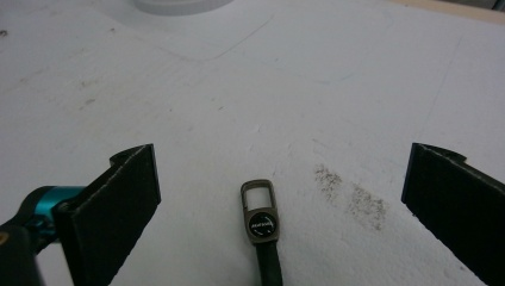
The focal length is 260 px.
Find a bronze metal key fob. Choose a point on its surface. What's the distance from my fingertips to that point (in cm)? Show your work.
Where the fingertips would meet: at (272, 162), depth ≈ 11.2 cm
Bronze metal key fob: at (260, 217), depth ≈ 15.2 cm
Forward = object depth - fingertip depth = 15.2 - 11.2 = 4.0 cm
Right of the fingertips ≈ -0.4 cm
Down from the fingertips ≈ 3.5 cm
Total distance = √(forward² + right² + down²) = √(4.0² + (-0.4)² + 3.5²) = 5.3 cm
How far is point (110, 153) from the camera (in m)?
0.203
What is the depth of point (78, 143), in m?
0.212
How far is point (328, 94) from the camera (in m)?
0.232
